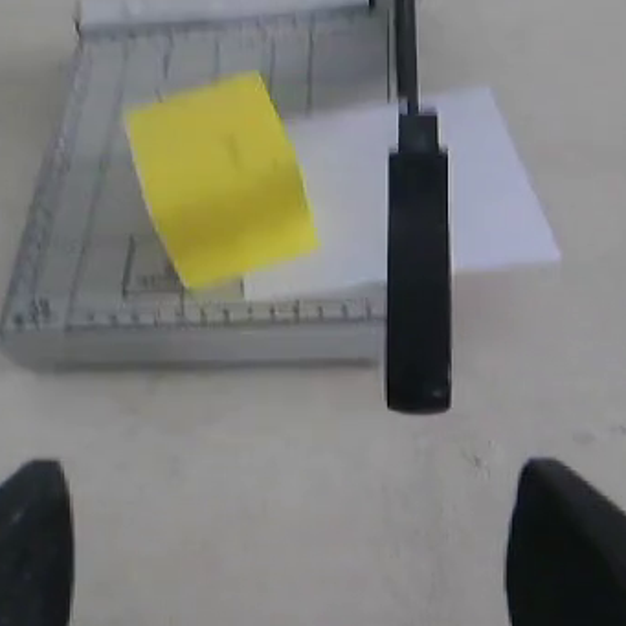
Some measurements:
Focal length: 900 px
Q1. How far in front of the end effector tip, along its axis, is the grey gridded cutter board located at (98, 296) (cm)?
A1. 26.6 cm

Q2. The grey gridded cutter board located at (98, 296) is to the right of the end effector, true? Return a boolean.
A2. False

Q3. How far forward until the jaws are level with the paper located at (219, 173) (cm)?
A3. 23.4 cm

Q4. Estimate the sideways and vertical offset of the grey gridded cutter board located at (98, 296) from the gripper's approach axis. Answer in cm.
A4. 8.3 cm left / 7.2 cm down

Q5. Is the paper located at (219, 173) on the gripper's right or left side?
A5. Left

